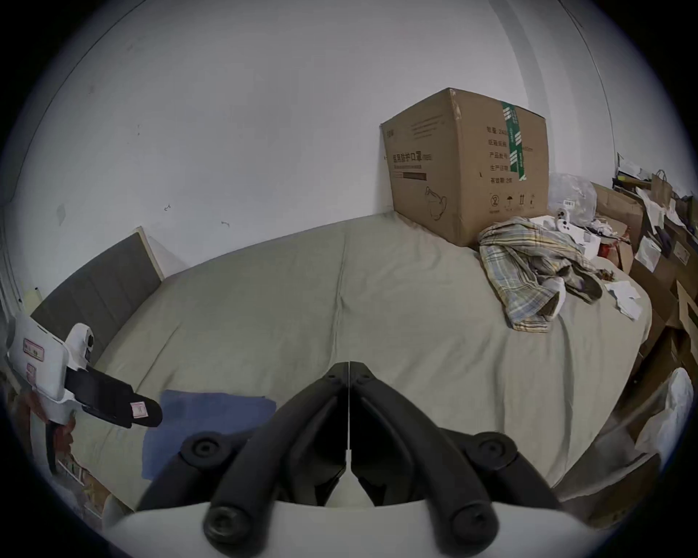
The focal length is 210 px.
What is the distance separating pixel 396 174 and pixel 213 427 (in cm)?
111.2

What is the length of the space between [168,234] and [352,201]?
1098 millimetres

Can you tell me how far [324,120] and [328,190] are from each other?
37.5 cm

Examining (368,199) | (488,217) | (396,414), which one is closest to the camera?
(396,414)

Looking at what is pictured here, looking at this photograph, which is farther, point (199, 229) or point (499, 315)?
point (199, 229)

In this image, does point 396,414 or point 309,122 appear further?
point 309,122

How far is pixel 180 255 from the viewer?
963mm

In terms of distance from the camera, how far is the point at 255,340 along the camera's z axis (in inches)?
15.18

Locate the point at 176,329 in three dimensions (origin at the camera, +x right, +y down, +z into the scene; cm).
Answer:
(-50.9, 14.9, 46.0)

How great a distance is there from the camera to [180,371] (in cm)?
32.0

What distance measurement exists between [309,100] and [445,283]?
3.394 feet

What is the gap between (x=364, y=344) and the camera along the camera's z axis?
1.099 feet

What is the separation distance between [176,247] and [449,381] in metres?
1.39

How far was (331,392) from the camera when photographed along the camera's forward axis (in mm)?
80

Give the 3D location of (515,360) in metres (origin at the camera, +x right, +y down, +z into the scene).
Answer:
(0.254, 0.124, 0.232)

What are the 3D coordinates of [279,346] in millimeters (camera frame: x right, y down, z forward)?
(-132, 126, 364)

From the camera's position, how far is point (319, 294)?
49.2cm

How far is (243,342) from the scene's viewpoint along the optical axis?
0.39m

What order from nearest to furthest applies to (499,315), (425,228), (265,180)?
(499,315) < (425,228) < (265,180)

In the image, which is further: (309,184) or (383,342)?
(309,184)

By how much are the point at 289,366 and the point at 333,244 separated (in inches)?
21.20

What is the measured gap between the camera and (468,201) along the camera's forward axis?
527 millimetres

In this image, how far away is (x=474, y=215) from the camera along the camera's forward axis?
21.61 inches
